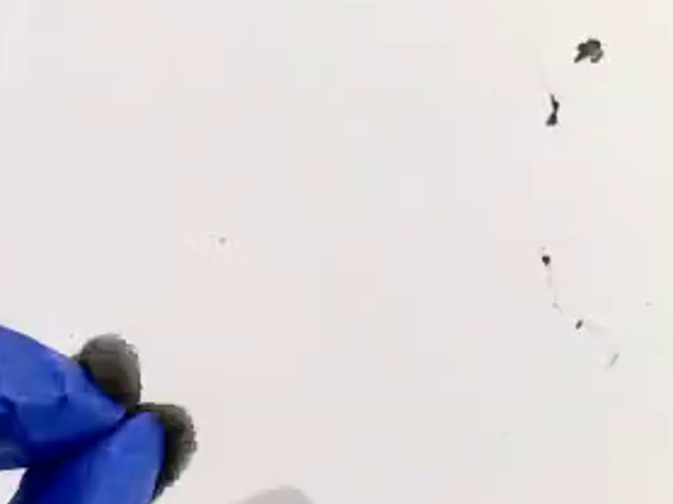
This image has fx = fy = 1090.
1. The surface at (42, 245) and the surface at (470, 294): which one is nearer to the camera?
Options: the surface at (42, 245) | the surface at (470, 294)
the surface at (470, 294)
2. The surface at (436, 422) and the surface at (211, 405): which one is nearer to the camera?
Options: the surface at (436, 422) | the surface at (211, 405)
the surface at (436, 422)
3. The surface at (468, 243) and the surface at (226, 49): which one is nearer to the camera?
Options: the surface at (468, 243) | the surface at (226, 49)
the surface at (468, 243)
